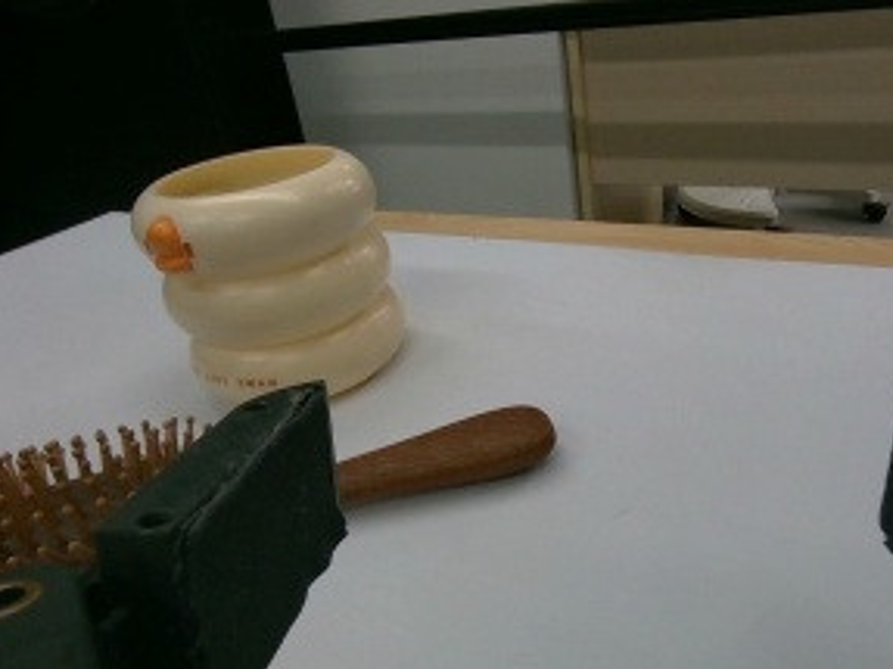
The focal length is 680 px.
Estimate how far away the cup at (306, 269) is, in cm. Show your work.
True size ≈ 9.6 cm
Edge pixels: (165, 303), (386, 251)
Apparent size = √((386 − 165)² + (303 − 251)²) = 227 px
Distance from the camera = focal length × true size / apparent size = 680 × 9.6 / 227 = 28.8 cm
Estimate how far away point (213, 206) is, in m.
0.26
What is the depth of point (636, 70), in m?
1.39
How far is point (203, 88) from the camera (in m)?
1.23
